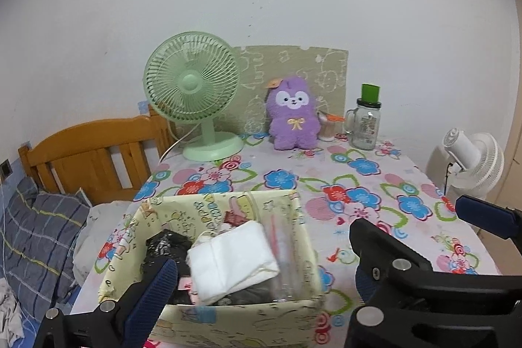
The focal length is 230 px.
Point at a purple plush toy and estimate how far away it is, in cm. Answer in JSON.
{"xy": [294, 115], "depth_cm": 56.7}
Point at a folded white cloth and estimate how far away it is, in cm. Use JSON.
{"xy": [233, 262], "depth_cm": 20.7}
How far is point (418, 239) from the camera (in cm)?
31.3
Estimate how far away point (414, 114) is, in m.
0.668
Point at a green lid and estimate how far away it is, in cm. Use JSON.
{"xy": [370, 93], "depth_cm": 51.4}
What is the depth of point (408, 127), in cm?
69.9
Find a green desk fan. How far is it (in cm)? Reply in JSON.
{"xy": [192, 85], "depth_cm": 41.1}
